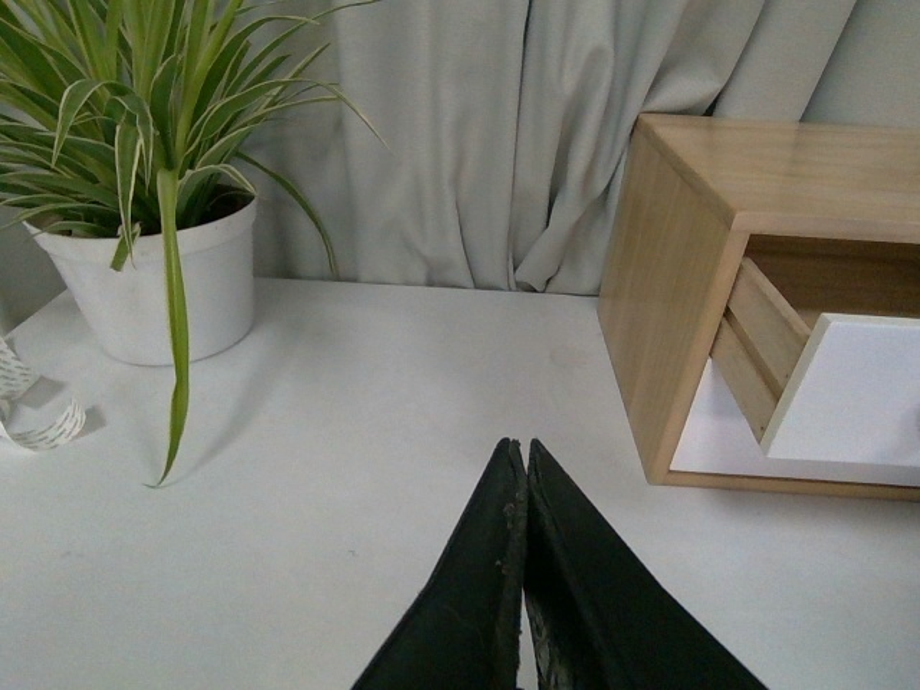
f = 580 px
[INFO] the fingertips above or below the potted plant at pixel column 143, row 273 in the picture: below
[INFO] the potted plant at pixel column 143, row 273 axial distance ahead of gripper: 350mm
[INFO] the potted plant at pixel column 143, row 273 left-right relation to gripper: left
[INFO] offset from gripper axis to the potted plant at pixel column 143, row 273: left 262mm; down 104mm
